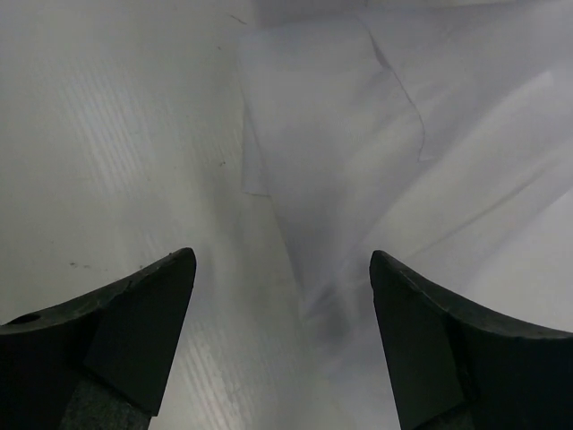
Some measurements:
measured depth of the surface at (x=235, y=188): 18.5 cm
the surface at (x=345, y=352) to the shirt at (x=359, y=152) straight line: 11.0 cm
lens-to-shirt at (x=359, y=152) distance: 18.3 cm
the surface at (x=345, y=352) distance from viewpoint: 19.6 cm
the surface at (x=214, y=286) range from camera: 19.1 cm
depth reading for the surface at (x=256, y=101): 18.0 cm
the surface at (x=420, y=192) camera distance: 18.6 cm
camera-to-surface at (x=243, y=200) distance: 18.6 cm
